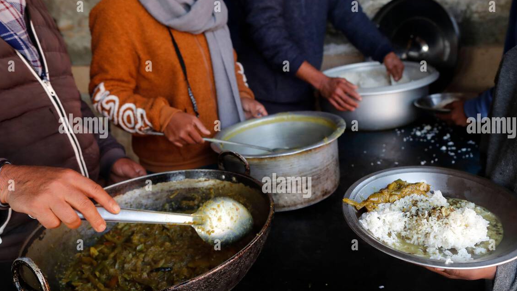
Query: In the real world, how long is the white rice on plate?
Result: 18.3 cm.
